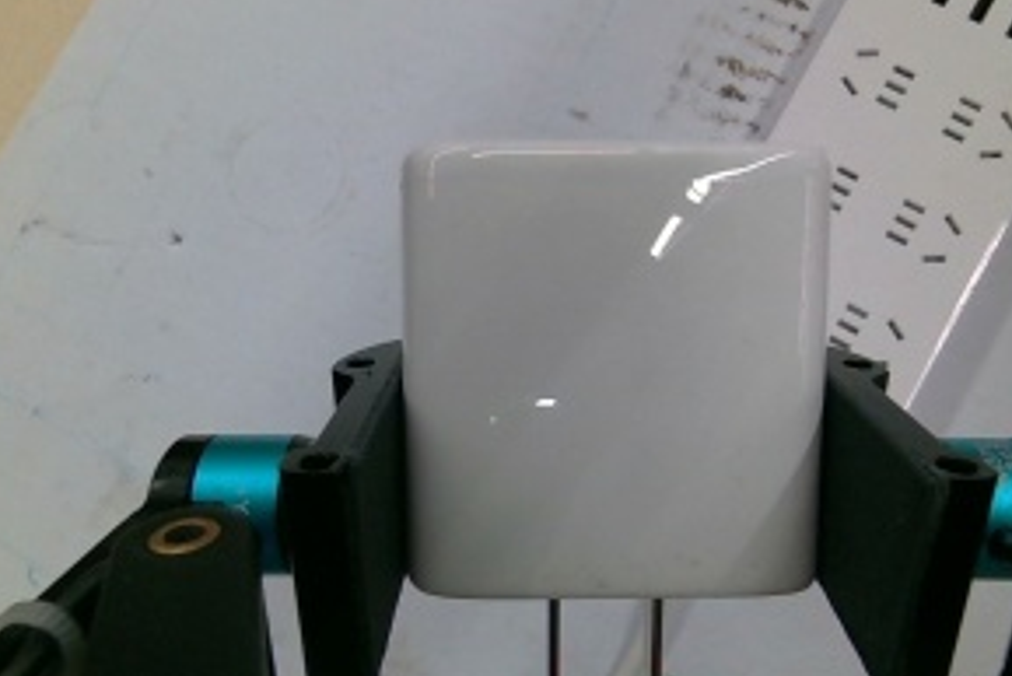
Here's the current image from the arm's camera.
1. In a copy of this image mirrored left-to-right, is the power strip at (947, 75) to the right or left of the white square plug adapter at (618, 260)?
left
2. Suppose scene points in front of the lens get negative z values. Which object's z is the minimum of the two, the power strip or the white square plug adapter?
the power strip
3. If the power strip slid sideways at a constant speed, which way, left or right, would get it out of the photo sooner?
right
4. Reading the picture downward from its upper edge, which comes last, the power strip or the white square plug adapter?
the white square plug adapter
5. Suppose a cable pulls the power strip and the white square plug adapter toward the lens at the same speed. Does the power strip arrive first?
no
